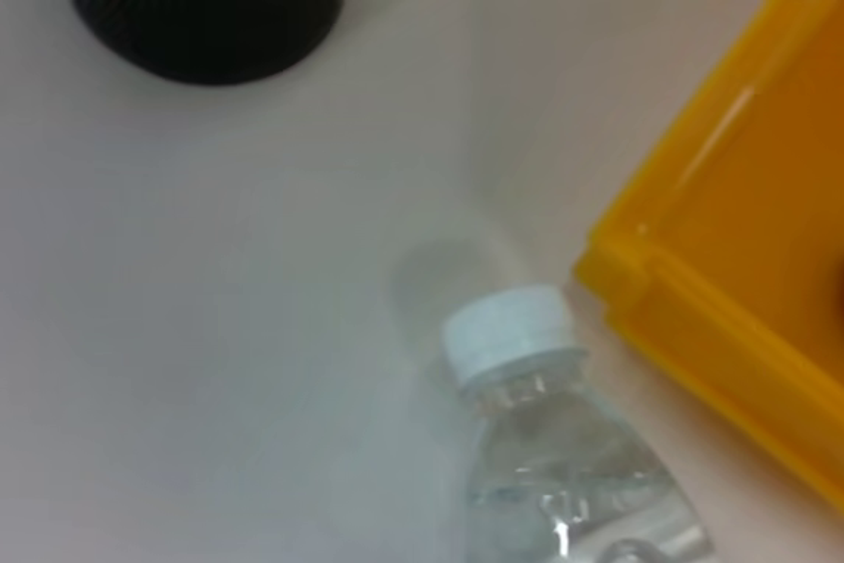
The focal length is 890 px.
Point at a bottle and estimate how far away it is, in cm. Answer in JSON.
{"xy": [214, 43], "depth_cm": 23.8}
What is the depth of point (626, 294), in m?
0.198
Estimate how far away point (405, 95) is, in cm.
26.7
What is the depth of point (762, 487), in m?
0.257
